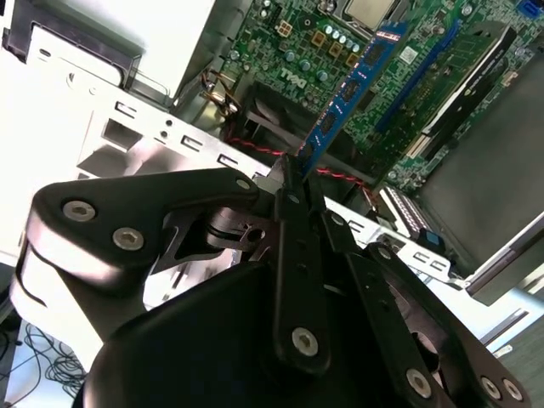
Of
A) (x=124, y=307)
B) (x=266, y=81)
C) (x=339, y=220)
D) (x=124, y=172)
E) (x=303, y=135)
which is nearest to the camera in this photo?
(x=124, y=307)

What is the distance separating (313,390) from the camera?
6.5cm

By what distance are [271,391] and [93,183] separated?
0.063 metres

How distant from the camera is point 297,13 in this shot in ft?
0.946

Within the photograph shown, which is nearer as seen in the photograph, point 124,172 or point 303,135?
point 303,135

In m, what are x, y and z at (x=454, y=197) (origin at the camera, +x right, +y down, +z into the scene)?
(0.176, -0.004, 0.322)

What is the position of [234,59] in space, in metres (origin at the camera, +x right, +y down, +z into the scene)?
(-0.034, -0.129, 0.306)

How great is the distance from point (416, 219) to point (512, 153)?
9.6 centimetres

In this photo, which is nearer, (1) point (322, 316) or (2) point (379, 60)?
(1) point (322, 316)

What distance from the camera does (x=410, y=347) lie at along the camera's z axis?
0.252ft

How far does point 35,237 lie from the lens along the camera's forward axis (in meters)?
0.071

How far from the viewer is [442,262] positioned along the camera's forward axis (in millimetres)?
225

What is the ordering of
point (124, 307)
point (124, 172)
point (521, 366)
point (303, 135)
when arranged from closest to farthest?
point (124, 307)
point (303, 135)
point (124, 172)
point (521, 366)

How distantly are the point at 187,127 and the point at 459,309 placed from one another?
449 millimetres

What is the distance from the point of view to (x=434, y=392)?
0.222 ft

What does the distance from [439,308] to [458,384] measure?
0.024m

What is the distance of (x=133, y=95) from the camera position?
176 millimetres

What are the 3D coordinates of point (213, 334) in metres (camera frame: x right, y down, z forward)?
(-0.011, 0.026, 0.067)

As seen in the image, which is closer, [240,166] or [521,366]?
[240,166]

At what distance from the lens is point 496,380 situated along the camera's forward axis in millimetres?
84

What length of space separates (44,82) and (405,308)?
0.194 meters

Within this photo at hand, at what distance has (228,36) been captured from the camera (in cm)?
30.4

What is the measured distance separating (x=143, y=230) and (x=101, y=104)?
0.418 feet
